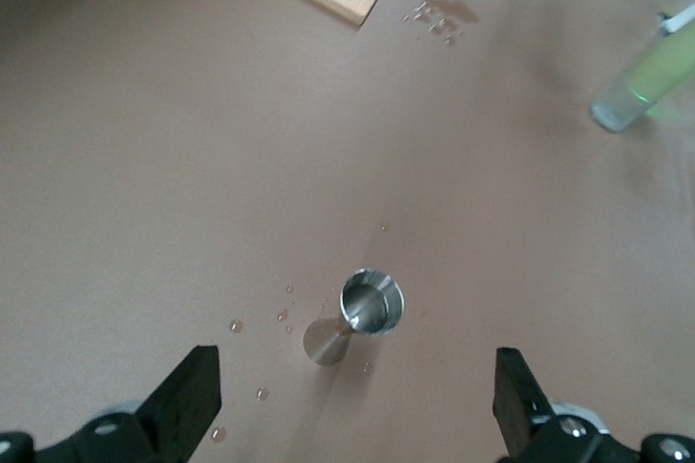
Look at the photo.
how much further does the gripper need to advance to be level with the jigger 19.0 cm
